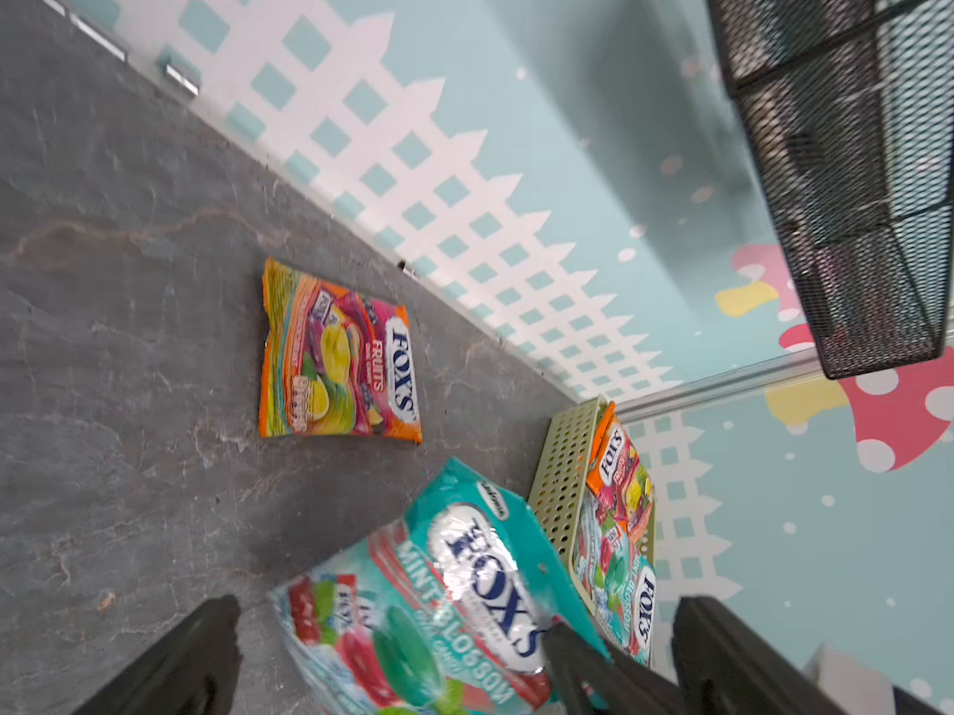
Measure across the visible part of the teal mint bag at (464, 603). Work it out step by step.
Actual size ≈ 15.4 cm
Edges: (318, 705), (550, 545)
Size in the image = √((550 - 318)² + (705 - 545)²) = 282 px
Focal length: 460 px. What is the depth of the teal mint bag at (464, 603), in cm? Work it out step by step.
Depth = focal length · actual size / size in the image = 460 · 15.4 / 282 = 25.1 cm
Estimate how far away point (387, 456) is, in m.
0.427
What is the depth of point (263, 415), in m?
0.331
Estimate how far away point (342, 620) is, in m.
0.244
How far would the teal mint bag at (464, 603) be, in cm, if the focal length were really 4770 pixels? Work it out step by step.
Depth = focal length · actual size / size in the image = 4770 · 15.4 / 282 = 260.5 cm
